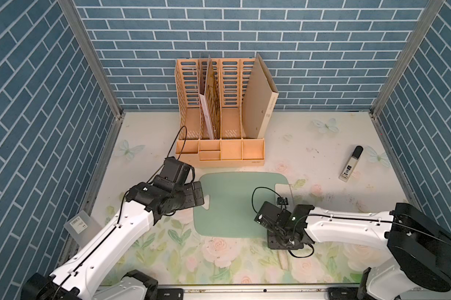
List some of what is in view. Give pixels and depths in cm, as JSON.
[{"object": "wooden file organizer", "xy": [210, 106], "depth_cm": 92.4}, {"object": "book in organizer", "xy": [209, 101], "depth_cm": 91.1}]
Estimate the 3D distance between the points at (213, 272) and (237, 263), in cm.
7.7
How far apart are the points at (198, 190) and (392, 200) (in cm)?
69.6
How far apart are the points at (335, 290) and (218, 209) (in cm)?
42.1
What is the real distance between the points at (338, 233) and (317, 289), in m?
0.354
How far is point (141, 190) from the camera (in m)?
0.569
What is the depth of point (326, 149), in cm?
111.0
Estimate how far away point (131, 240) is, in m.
0.506
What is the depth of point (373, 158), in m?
1.082
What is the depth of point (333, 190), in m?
0.985
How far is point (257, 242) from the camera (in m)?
0.865
